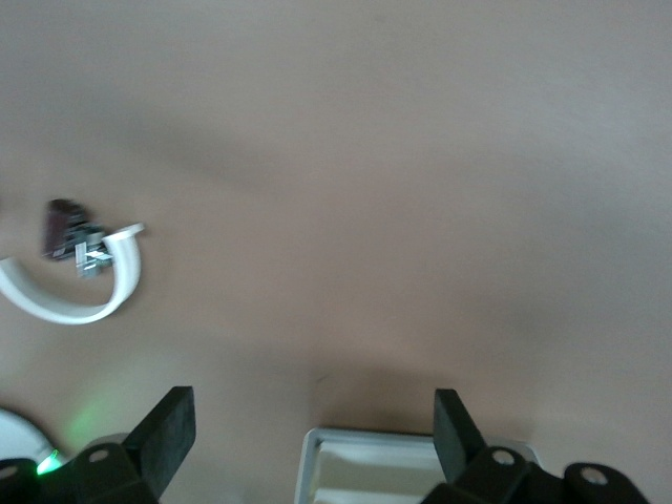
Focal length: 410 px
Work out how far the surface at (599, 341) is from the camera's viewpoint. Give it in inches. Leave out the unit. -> 17.3
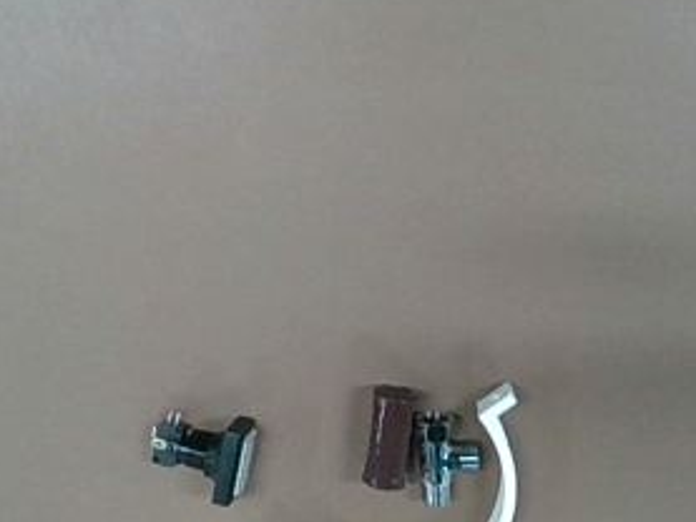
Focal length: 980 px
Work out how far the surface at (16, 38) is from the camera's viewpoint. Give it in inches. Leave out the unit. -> 23.6
